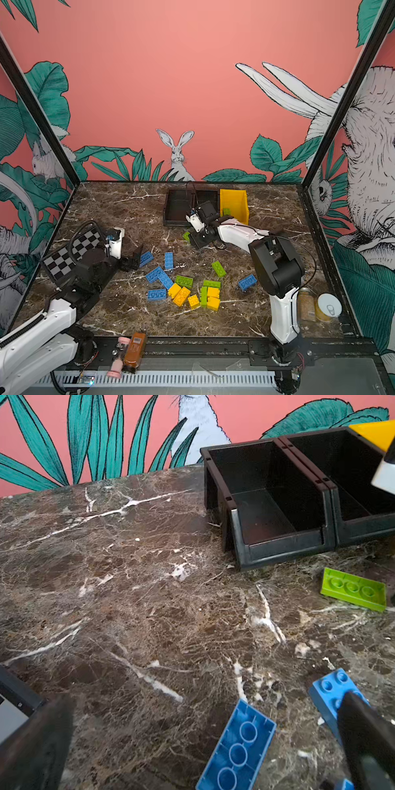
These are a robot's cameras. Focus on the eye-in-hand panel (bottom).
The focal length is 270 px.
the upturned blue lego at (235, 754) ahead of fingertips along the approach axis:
0.05m.
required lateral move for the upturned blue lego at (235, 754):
Right.
